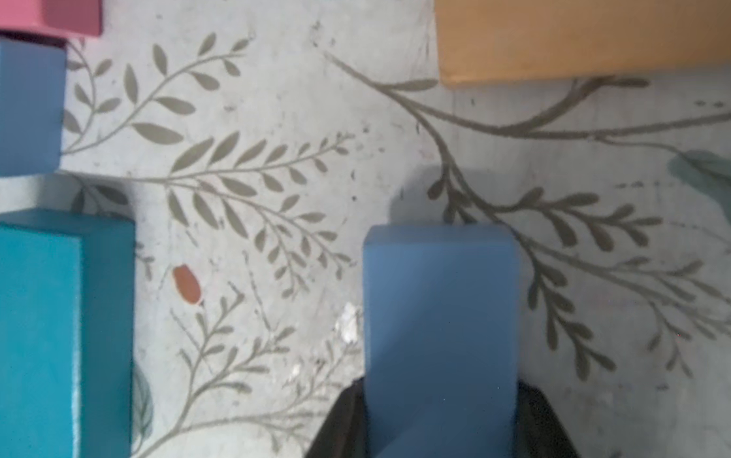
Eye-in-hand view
### Report the depth value at point <424, 158>. (in millimetres) Leave out the unit.
95

### Which is closest to the camera between point <87, 37> and point <517, 420>?
point <517, 420>

### How far away from the viewer does point <393, 181> sit? (in millimetres) Leave out the unit.
98

### Estimate the distance between the camera and point <609, 71>. (in millimetres) Leave out the unit.
69

### Between point <345, 305> and point <481, 13>, which is nearer the lens?
point <481, 13>

